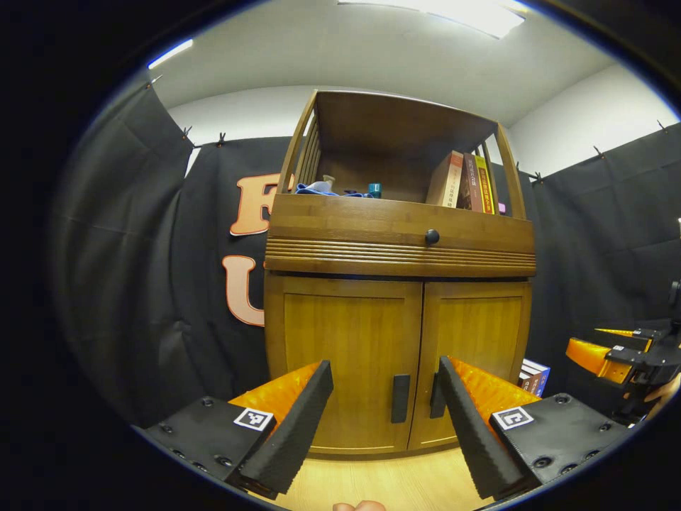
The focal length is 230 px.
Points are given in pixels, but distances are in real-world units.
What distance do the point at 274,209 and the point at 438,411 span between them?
0.55 meters

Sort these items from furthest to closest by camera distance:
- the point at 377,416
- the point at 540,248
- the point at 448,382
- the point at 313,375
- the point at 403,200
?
the point at 540,248 → the point at 403,200 → the point at 377,416 → the point at 313,375 → the point at 448,382

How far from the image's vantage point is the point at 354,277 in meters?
0.39

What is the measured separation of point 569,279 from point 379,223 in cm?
107.4

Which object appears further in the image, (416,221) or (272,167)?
(272,167)

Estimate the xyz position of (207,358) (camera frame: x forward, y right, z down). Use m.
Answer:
(0.833, -0.656, 0.526)

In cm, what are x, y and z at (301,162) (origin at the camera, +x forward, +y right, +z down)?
(55.9, -11.5, -28.1)

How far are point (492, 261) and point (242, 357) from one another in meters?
1.03

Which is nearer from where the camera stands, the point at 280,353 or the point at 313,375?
the point at 313,375

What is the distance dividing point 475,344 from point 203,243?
1.08 meters

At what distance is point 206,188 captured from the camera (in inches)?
36.70

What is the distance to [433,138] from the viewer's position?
66.3 cm

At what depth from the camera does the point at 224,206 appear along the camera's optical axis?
0.92 m

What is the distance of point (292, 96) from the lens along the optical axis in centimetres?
116.7

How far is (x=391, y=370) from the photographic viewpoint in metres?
0.36

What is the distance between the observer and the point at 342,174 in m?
0.82

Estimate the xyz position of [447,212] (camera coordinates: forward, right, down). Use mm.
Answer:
(385, 198, -94)

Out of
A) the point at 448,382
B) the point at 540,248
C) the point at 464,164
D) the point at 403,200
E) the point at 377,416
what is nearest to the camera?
the point at 448,382

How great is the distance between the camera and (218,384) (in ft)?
2.74

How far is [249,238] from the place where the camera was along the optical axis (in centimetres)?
90.2

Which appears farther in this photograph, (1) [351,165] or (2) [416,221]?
(1) [351,165]

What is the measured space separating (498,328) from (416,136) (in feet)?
2.40

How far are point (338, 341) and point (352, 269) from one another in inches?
5.74
